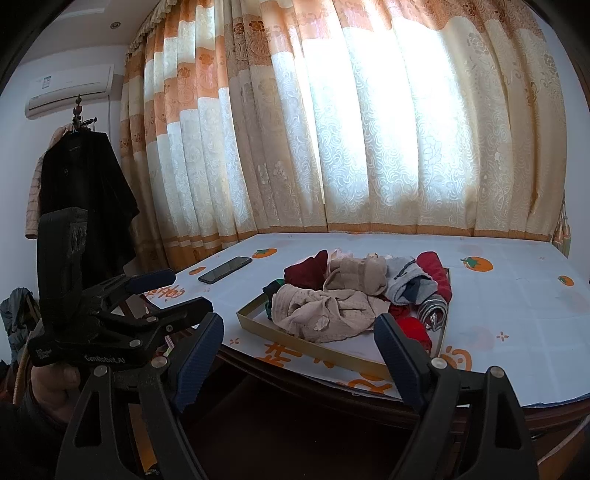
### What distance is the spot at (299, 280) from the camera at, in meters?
Around 0.369 m

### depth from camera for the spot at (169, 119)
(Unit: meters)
Around 0.983 m

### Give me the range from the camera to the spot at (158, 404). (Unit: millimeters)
Around 53 mm

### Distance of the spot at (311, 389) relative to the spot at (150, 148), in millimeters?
Around 1693 mm

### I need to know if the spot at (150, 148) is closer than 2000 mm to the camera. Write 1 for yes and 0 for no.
1

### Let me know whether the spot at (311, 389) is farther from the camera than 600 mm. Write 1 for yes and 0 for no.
0

